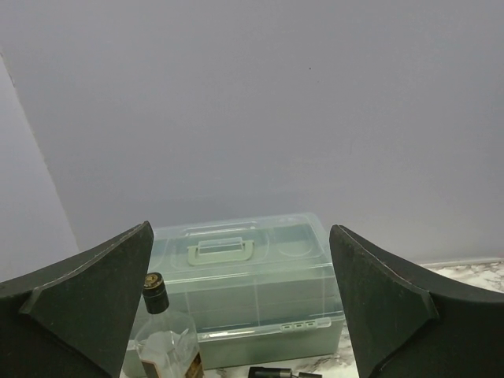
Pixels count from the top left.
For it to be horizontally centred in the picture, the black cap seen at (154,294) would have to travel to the right.
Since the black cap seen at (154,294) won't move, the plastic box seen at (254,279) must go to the left in the image to meet it.
